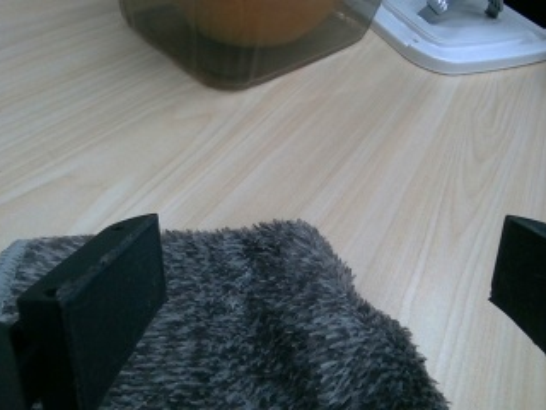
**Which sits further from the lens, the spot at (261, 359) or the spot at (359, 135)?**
the spot at (359, 135)

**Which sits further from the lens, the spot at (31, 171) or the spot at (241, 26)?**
the spot at (241, 26)

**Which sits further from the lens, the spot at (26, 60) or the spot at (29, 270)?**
the spot at (26, 60)

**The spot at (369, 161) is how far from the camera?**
roughly 0.237 m

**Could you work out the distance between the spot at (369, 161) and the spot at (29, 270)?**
roughly 0.188 m

